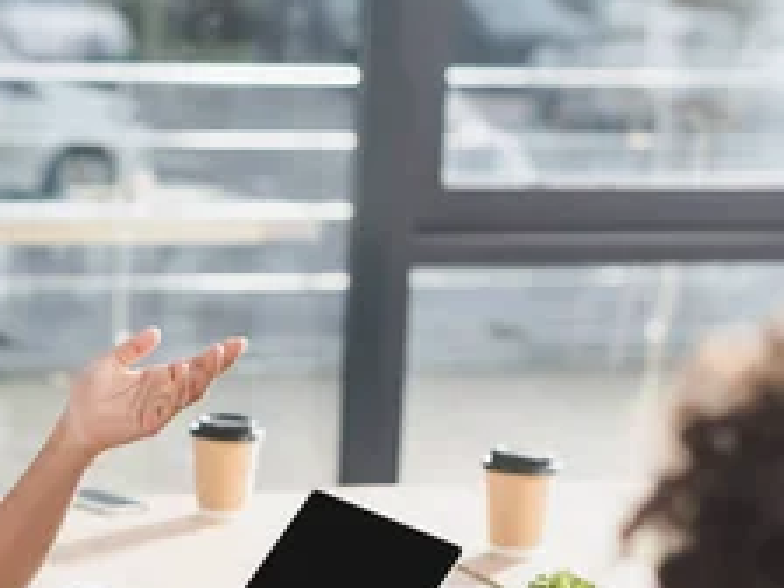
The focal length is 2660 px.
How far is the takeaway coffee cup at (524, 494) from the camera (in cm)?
309.0
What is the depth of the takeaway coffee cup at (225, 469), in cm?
322.3
